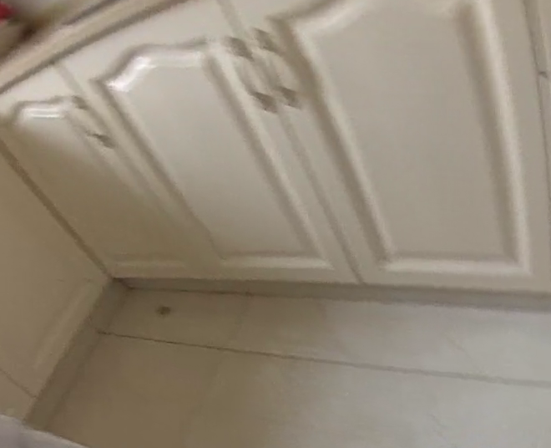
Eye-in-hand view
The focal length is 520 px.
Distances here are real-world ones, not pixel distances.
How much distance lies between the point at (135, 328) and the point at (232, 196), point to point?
Estimated: 54.4 centimeters.
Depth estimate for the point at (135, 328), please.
Roughly 131.6 centimeters from the viewpoint.
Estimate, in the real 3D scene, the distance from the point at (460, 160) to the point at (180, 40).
About 45.4 centimeters, straight-line.
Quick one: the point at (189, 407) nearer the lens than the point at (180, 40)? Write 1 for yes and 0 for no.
0
